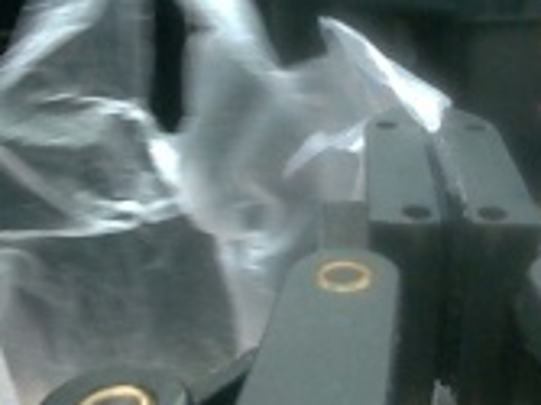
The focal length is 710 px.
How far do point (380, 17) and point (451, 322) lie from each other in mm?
1714

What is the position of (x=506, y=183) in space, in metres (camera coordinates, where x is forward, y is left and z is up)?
(0.085, -0.030, 0.002)

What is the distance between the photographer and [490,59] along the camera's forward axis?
178.7 cm

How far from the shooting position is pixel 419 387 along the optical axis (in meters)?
0.085

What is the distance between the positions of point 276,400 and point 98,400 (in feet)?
0.050

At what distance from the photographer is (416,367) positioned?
8.5 cm

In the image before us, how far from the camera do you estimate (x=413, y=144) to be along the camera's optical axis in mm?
102

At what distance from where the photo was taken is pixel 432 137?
109 mm

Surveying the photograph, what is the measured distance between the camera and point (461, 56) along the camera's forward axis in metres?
1.862

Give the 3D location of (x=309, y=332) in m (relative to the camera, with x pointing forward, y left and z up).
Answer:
(0.064, -0.004, -0.012)

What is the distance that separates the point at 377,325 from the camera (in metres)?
0.064

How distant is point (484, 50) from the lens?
179.0 cm

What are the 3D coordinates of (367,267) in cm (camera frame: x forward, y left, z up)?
(7.3, -1.0, -0.7)

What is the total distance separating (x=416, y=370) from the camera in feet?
0.278
